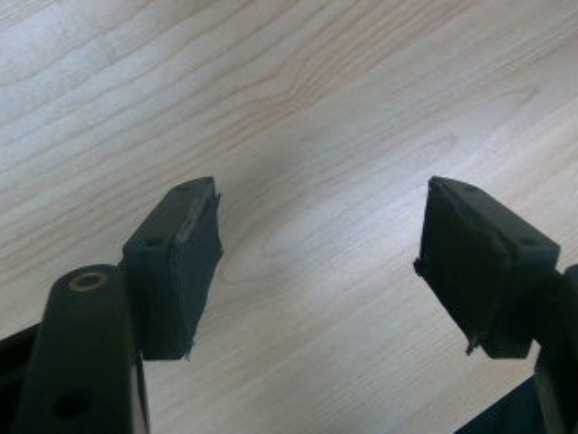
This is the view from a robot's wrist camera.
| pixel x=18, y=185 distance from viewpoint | 6.3 inches |
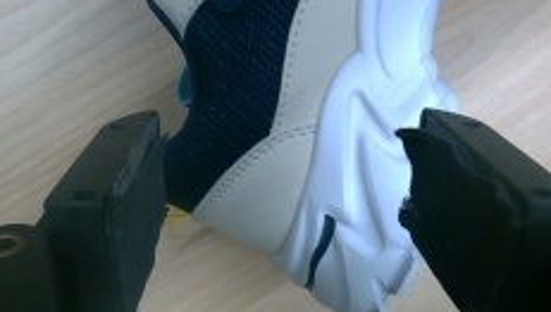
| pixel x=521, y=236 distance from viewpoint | 3.0 inches |
